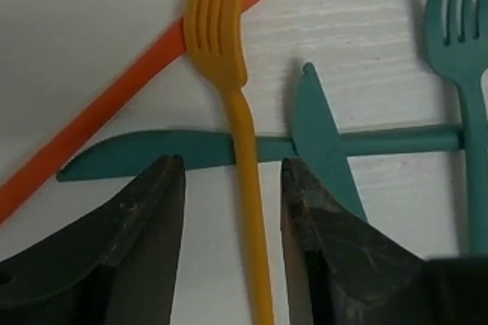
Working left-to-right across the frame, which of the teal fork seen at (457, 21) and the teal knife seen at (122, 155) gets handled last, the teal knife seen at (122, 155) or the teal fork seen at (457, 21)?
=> The teal fork.
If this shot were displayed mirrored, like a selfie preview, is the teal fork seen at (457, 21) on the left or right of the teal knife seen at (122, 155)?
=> Left.
